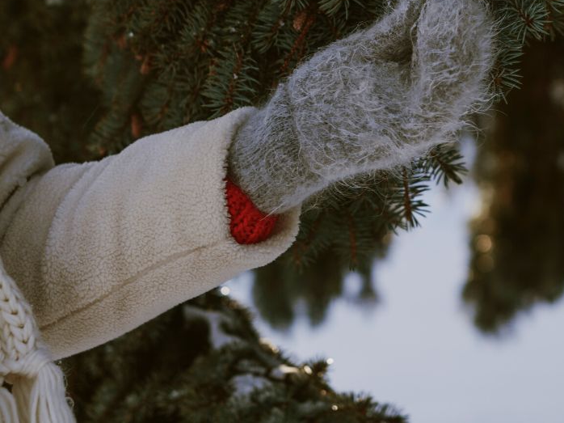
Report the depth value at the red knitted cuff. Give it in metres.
0.905 m
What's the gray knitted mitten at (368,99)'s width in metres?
0.097 m
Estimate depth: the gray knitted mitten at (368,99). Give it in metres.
0.846 m
